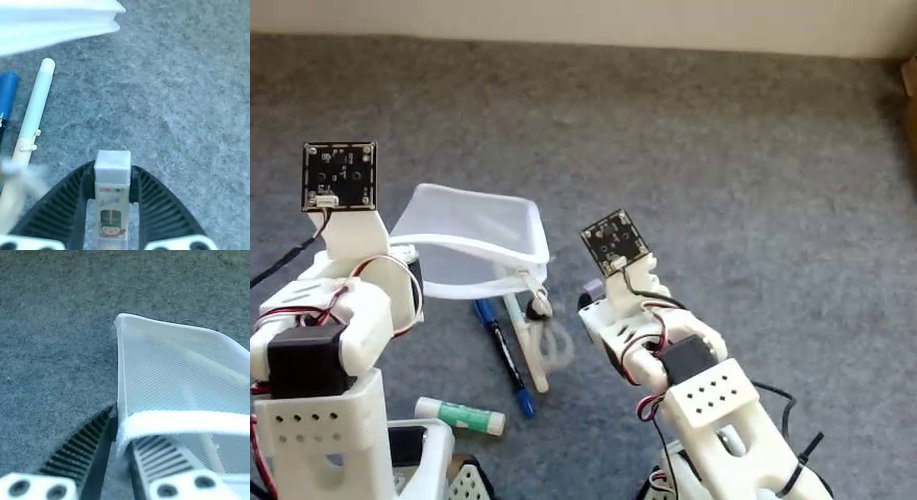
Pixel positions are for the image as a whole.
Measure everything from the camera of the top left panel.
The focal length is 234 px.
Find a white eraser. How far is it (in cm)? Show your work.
Pixel: (111, 208)
Endpoints: (95, 200), (128, 200)
Span in pixels = 128 - 95 = 33 px
Physical span ≈ 1.7 cm
Depth = focal length * physical span / span in pixels = 234 * 1.7 / 33 = 12.1 cm
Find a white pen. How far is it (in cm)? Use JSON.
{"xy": [30, 125], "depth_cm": 18.2}
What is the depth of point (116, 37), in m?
0.217
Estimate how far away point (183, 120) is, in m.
0.198
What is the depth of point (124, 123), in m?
0.195
